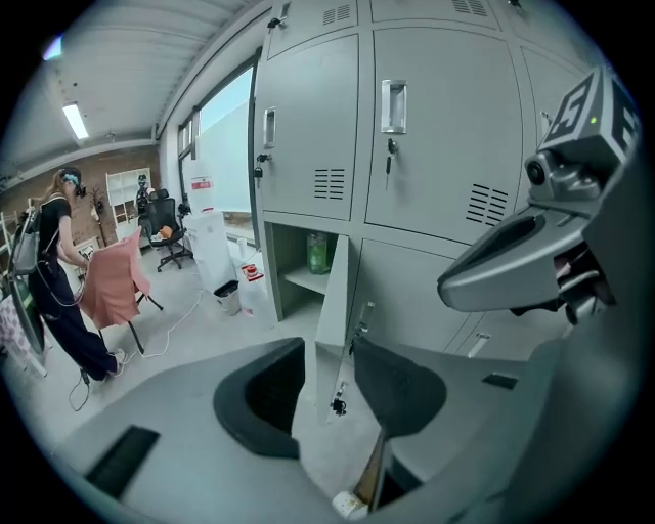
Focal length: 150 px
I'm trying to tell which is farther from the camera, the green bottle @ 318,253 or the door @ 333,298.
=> That's the green bottle.
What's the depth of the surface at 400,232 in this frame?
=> Somewhere near 261 millimetres.
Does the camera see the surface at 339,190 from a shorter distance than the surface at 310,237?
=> Yes
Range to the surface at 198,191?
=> Roughly 1028 millimetres.
